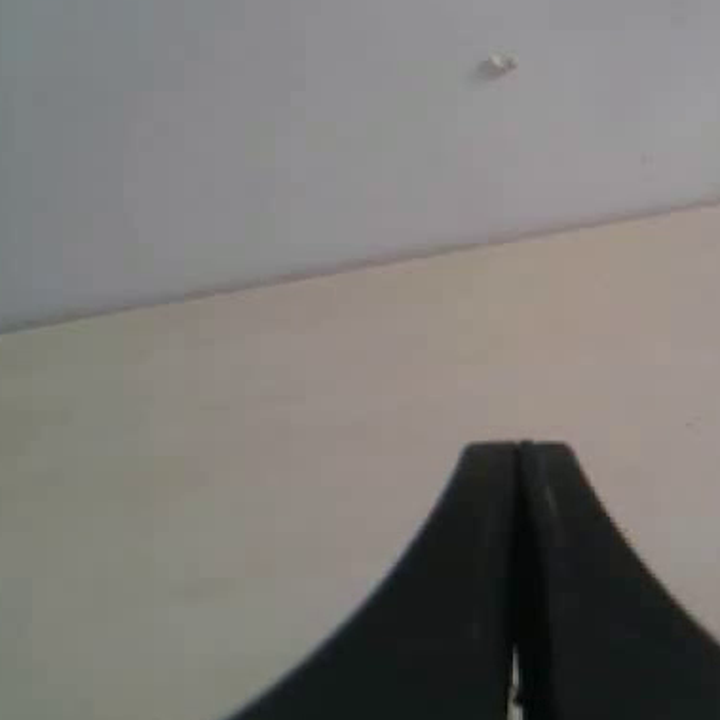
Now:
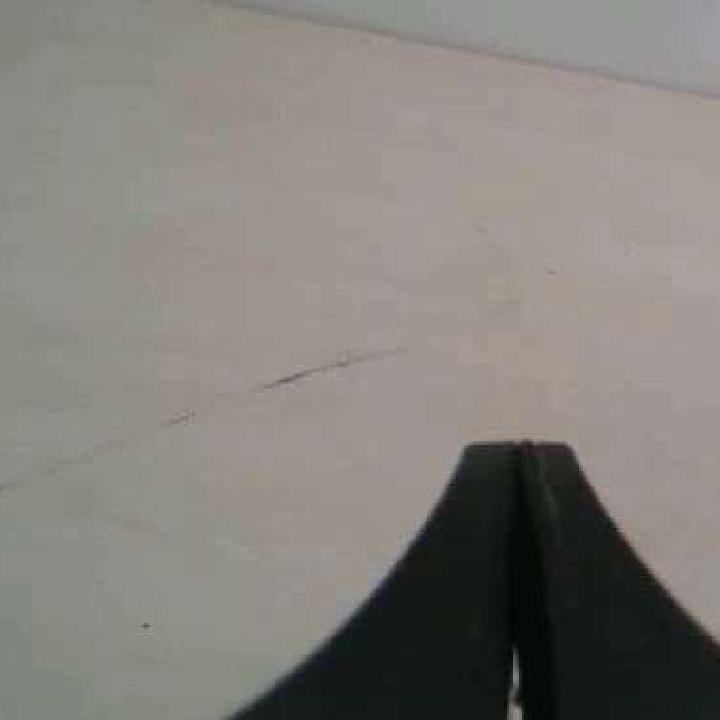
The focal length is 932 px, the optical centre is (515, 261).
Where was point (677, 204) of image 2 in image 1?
[676, 418]
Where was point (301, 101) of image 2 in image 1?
[237, 432]
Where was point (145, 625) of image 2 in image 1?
out of view
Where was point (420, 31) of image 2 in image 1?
[355, 255]
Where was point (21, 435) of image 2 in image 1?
out of view
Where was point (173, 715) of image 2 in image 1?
out of view
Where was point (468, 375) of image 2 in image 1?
out of view
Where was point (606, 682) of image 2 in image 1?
on the gripper
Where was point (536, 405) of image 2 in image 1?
out of view
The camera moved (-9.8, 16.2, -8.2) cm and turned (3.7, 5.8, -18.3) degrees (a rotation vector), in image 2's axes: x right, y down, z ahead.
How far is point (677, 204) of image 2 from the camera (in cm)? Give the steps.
Match in image 1: (676, 418)
Lens distortion: small
With the camera's turn undone = (676, 418) rotated by (-3.7, -5.8, 18.3) degrees = (516, 506)
Disparity in y = 506 - 204 = 302 px
Pixels from centre = 506 - 261 = 245 px
Depth = (focal length * move down - pixels from centre * move ahead) / disparity = (932 * 16.2 - 245 * (-8.2)) / 302 = (15098.4 - (-2009)) / 302 = 17107.4 / 302 = 56.6 cm
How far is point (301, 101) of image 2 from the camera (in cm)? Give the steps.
Match in image 1: (237, 432)
Lens distortion: small
With the camera's turn undone = (237, 432) rotated by (-3.7, -5.8, 18.3) degrees = (76, 385)
Disparity in y = 385 - 101 = 284 px
Pixels from centre = 385 - 261 = 124 px
Depth = (focal length * move down - pixels from centre * move ahead) / disparity = (932 * 16.2 - 124 * (-8.2)) / 284 = (15098.4 - (-1016.8)) / 284 = 16115.2 / 284 = 56.7 cm
